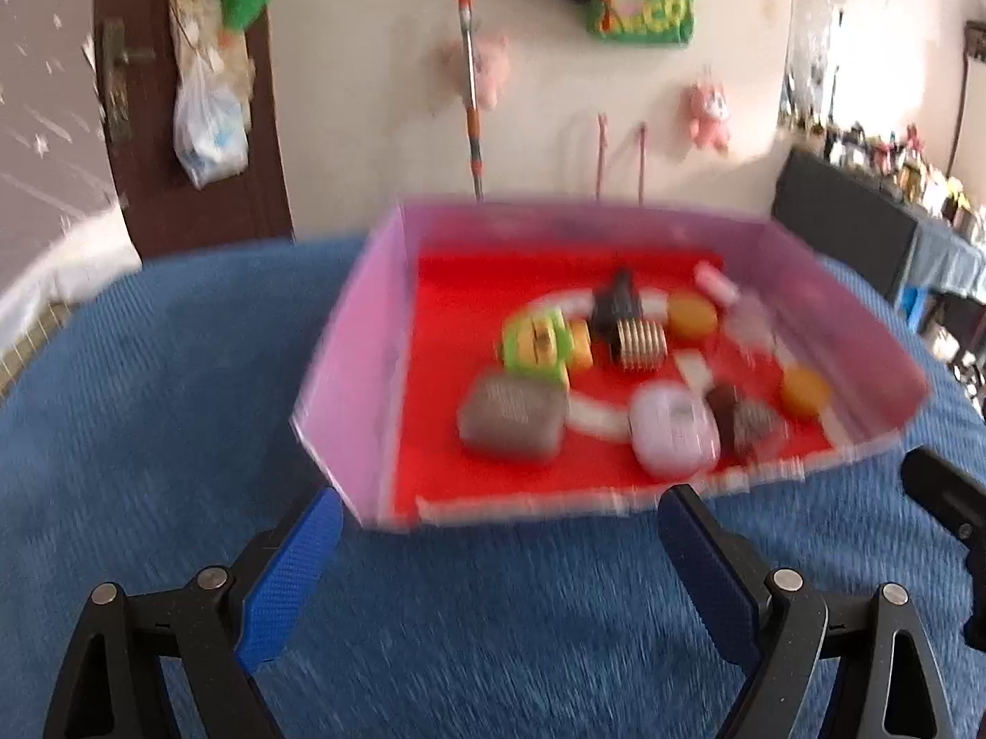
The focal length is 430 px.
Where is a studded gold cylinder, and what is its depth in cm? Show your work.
Location: (638, 345)
Edges: (639, 319), (639, 370)
Apparent size = 370 - 319 = 51 px
True size ≈ 3.0 cm
Distance = focal length × true size / apparent size = 430 × 3.0 / 51 = 25.3 cm
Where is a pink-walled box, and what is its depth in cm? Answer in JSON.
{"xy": [351, 398], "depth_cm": 17.8}
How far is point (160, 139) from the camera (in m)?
0.59
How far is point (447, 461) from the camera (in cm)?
19.9
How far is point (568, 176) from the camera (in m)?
1.30
